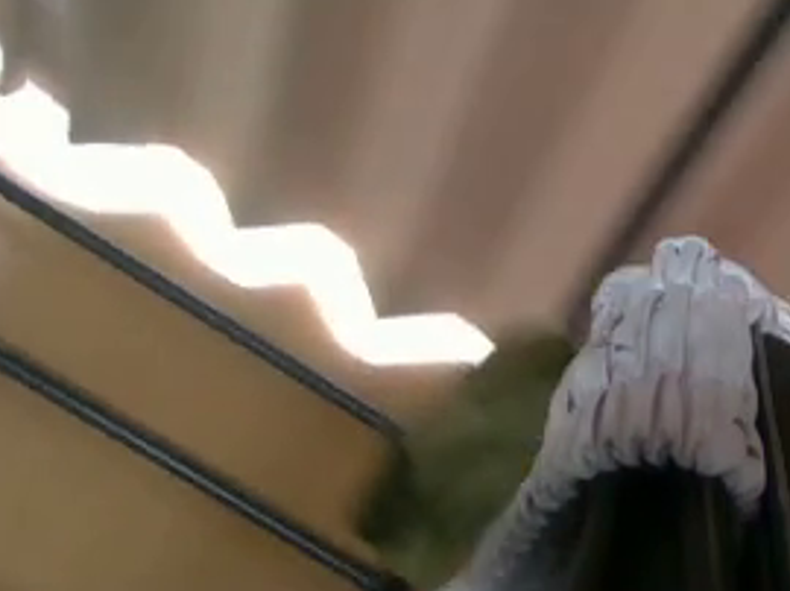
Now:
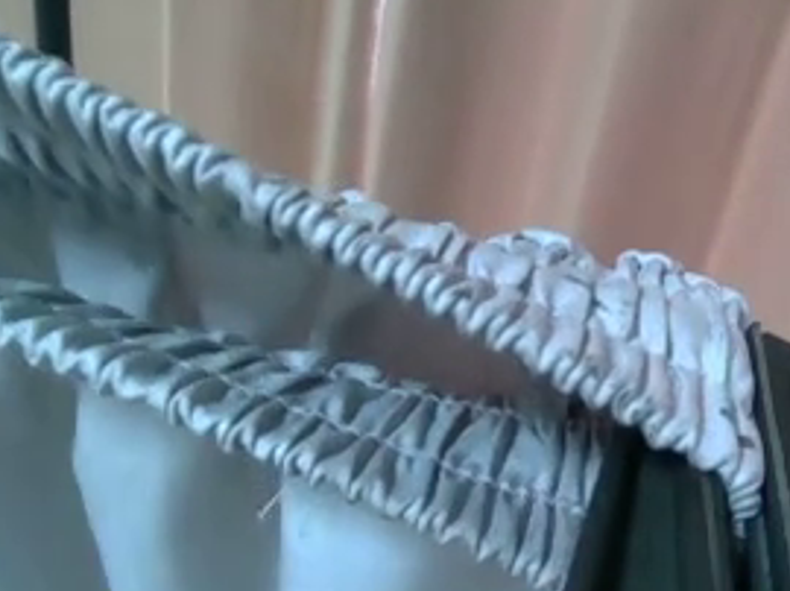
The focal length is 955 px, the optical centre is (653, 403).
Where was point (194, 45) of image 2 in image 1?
out of view
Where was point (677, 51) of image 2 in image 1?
out of view
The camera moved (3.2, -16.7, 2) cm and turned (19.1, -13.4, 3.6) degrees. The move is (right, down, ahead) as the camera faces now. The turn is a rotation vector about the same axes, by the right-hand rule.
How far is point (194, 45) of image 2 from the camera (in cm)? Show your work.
In image 1: out of view, so can't triangulate
Estimated depth: about 70.6 cm
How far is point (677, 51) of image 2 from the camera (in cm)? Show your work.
In image 1: out of view, so can't triangulate
Estimated depth: about 62.0 cm
